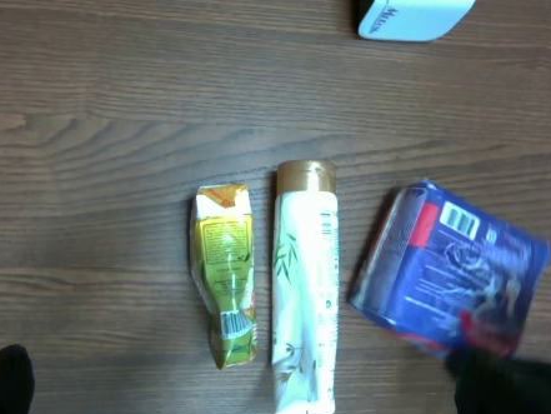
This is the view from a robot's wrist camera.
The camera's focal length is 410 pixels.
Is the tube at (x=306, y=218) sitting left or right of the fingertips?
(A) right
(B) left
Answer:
A
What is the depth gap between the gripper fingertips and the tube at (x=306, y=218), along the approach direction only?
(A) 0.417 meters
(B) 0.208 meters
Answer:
B
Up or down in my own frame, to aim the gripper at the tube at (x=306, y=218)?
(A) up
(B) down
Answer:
B
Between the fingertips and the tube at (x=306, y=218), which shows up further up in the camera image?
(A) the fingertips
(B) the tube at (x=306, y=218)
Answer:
B
